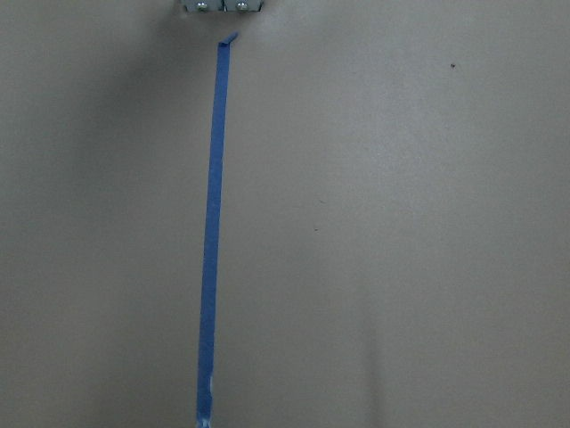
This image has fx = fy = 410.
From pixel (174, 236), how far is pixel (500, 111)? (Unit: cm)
About 26.6 cm
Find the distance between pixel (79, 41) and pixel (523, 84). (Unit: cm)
About 36.4 cm
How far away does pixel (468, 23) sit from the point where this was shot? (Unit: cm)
About 34.6 cm
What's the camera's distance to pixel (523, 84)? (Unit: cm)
About 32.8 cm
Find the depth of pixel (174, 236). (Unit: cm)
About 29.3 cm
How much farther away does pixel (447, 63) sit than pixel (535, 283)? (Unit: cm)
About 5.2 cm
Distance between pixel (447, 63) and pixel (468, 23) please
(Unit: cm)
About 4.6 cm
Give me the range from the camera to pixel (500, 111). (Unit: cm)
About 32.1 cm
